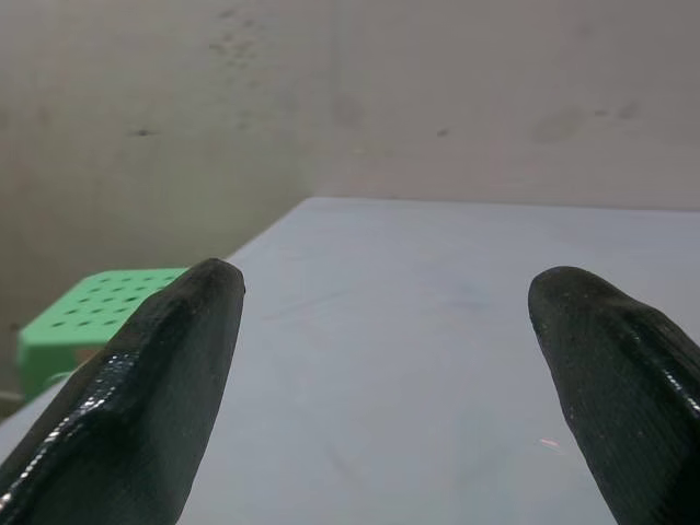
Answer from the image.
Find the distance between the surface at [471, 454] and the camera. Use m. 0.244 m
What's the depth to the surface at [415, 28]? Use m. 0.784 m
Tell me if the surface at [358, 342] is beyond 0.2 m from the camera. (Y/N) Y
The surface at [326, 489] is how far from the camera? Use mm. 224 mm
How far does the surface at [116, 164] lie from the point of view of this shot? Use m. 0.907 m
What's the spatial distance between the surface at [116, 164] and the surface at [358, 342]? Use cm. 78.6 cm
